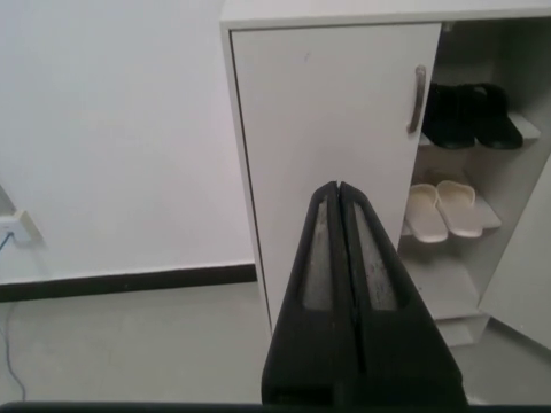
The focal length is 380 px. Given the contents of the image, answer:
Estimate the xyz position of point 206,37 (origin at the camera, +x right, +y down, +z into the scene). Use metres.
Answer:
(-0.121, -0.299, 0.686)

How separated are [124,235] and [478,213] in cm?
81.4

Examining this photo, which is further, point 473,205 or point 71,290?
point 71,290

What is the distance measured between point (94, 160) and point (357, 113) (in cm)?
59.6

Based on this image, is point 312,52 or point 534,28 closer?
point 312,52

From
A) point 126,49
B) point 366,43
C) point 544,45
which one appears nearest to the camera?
point 366,43

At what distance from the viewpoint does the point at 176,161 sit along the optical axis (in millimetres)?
839

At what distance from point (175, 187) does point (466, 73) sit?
66.9 centimetres

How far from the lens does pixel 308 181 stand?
0.546 m

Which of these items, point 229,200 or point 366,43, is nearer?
point 366,43

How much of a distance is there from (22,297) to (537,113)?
1286 mm

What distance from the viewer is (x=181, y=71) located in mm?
721

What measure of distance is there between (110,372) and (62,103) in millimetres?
618

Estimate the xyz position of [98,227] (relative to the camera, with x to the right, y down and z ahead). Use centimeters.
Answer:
(-42.2, 5.1, 94.8)

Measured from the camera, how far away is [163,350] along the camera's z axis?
962 mm

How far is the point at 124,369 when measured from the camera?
0.937m

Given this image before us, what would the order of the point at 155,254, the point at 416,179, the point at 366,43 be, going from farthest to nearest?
the point at 155,254
the point at 416,179
the point at 366,43

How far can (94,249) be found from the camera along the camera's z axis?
991mm

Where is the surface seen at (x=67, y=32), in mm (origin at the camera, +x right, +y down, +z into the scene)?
(-352, -296, 680)

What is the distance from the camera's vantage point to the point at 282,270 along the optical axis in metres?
0.660

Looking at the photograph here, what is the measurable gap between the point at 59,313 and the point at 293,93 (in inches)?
37.05

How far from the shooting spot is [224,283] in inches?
42.45

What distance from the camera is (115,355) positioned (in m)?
0.964
